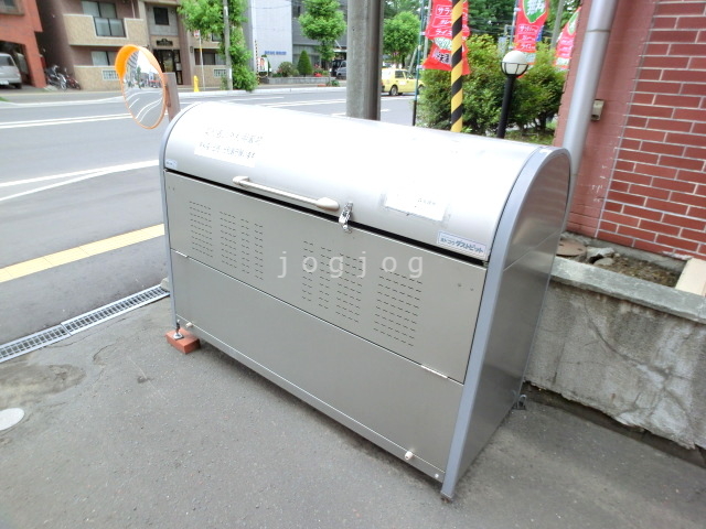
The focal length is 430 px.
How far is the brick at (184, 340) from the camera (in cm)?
278.9
